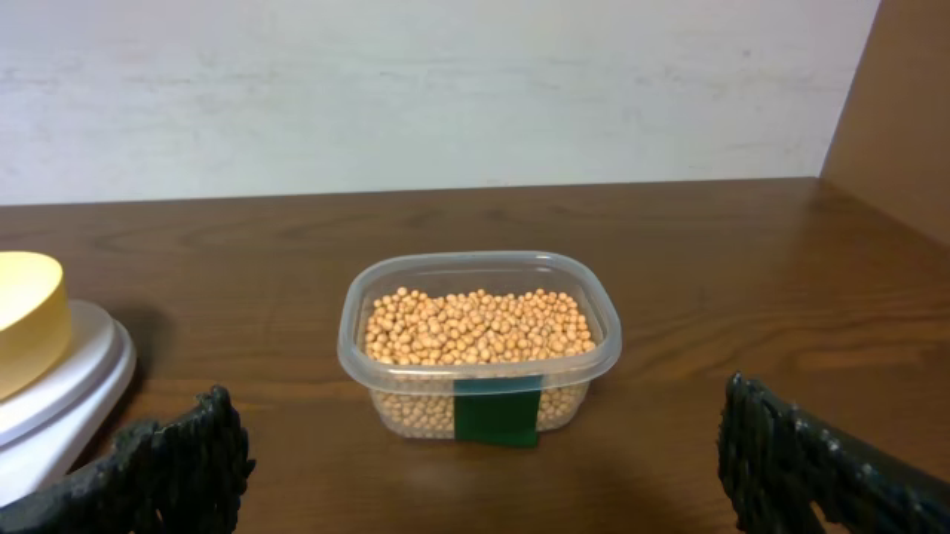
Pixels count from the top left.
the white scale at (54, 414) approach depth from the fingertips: 5 inches
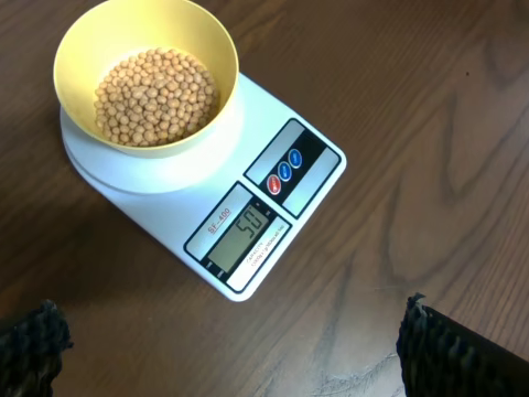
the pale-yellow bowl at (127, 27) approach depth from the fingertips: 9 inches
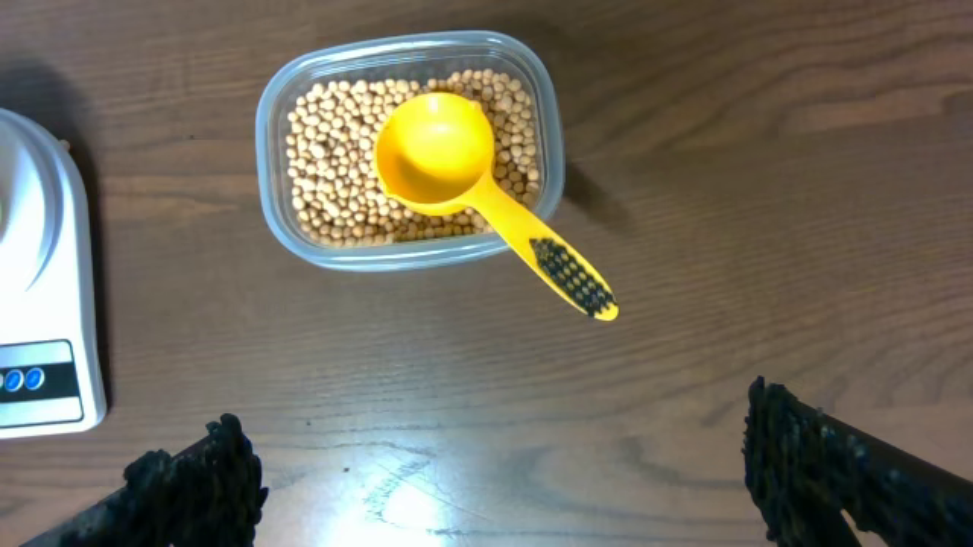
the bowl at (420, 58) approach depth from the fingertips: 9 inches
